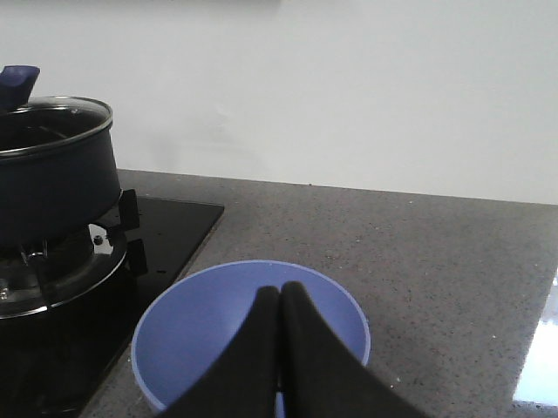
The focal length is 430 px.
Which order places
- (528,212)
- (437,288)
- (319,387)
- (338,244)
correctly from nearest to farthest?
(319,387)
(437,288)
(338,244)
(528,212)

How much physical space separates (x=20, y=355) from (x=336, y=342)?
0.353m

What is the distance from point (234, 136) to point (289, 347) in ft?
1.921

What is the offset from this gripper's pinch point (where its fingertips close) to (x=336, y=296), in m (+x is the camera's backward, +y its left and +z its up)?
(-0.192, -0.038, -0.038)

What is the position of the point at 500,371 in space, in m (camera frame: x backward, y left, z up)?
(-0.331, -0.167, -0.132)

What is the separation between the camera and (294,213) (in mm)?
565

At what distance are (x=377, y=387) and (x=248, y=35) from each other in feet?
1.928

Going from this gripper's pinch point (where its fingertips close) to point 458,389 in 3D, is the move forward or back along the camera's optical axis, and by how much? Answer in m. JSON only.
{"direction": "forward", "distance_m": 0.199}

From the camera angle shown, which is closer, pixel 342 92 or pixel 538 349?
pixel 538 349

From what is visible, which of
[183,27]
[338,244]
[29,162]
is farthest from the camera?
[183,27]

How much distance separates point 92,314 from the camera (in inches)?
15.18

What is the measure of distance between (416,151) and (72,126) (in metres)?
0.445

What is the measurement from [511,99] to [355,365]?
23.46 inches

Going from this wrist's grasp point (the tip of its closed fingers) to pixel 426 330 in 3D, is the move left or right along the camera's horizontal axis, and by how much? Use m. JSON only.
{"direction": "right", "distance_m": 0.124}

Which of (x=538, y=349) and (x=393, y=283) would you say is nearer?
(x=538, y=349)

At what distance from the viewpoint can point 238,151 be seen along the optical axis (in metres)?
0.660

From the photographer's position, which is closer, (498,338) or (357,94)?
(498,338)

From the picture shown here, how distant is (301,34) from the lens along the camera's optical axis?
581 millimetres

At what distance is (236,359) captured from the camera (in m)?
0.078

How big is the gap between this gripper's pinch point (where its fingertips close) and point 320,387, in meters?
0.049

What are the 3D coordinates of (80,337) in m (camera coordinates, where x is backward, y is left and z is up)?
(-0.361, 0.169, -0.116)

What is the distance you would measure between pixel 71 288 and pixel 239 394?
39.0 cm

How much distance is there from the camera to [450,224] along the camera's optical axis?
21.15 inches

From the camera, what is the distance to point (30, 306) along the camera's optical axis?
1.253 ft

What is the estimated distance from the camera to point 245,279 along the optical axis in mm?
339

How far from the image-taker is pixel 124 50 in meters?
0.630

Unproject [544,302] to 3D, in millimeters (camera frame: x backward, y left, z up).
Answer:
(-404, -246, -96)
